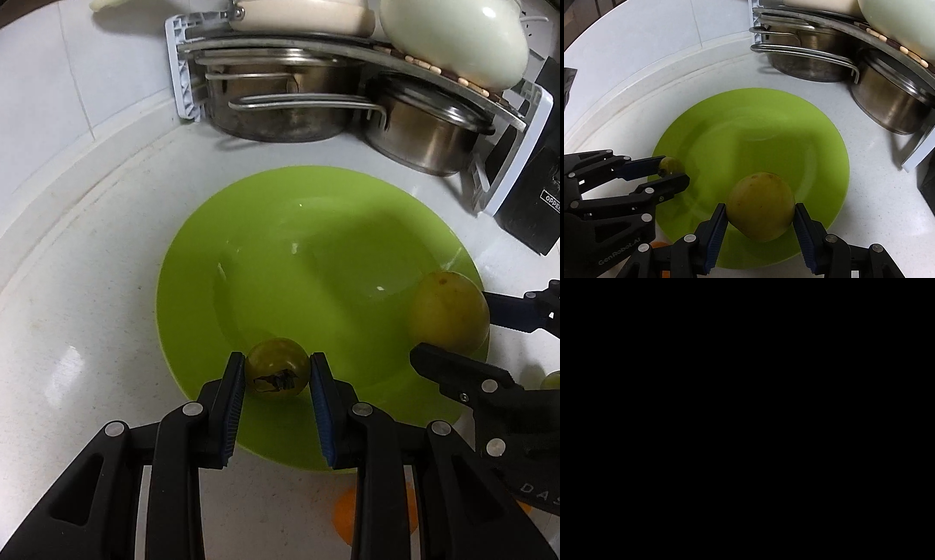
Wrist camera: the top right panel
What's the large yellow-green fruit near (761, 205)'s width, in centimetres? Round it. 5 centimetres wide.
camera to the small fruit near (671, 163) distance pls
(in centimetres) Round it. Looks like 14 centimetres.
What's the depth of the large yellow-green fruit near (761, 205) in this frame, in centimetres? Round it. That's 10 centimetres.
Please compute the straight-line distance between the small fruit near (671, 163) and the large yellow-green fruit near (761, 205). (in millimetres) ~98 millimetres
